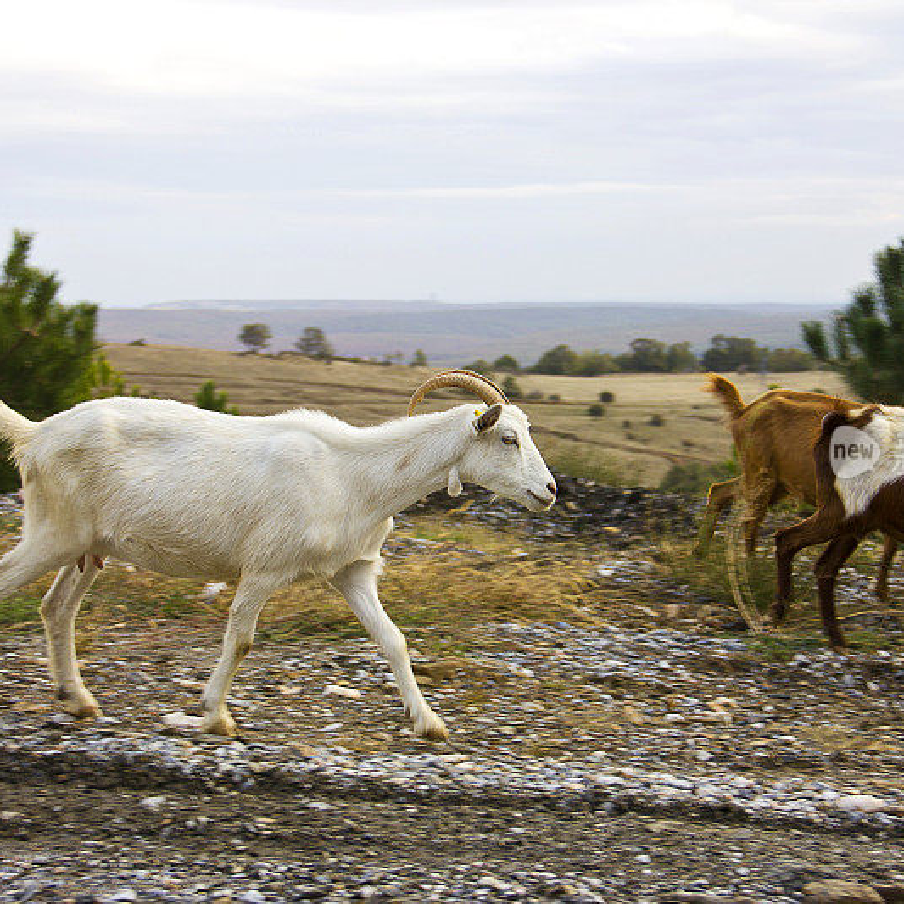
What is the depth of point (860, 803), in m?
5.402
